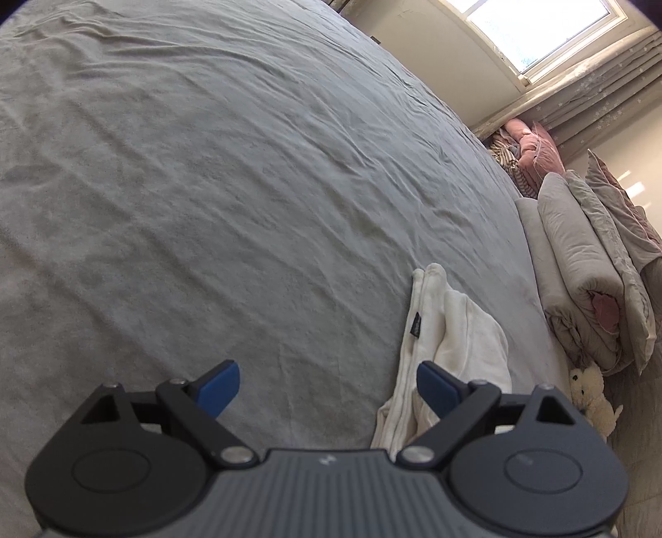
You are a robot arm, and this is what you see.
the depth at the garment at pixel (455,331)? No need to be exact. Write numbers in words.
eleven inches

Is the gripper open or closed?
Open

Which of these is closer to the viewer: the grey bed at pixel (206,186) or the dark tag at pixel (416,328)?
the grey bed

The surface at (148,68) or the surface at (322,107): which one is farther away from the camera?
the surface at (322,107)

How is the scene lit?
It is lit by soft daylight coming through a window.

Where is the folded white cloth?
The folded white cloth is on the grey bed sheet.

